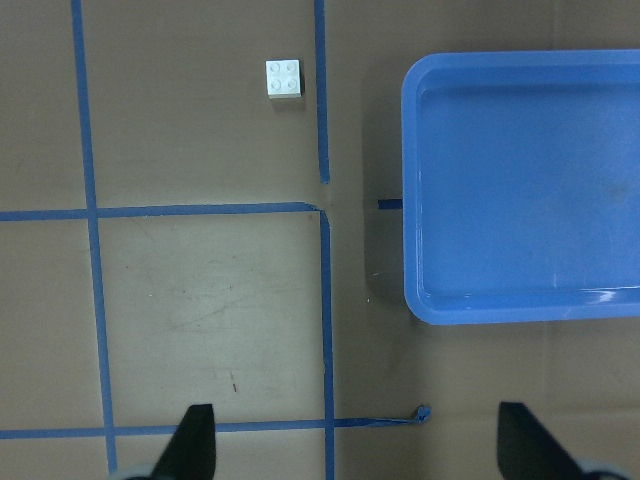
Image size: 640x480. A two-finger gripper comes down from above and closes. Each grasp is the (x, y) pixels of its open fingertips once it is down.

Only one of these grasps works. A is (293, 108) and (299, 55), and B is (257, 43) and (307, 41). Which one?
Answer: A

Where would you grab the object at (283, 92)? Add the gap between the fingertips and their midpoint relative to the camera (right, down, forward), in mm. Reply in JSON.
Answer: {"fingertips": [[257, 81], [310, 80]], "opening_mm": 53, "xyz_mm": [-39, -161, 465]}

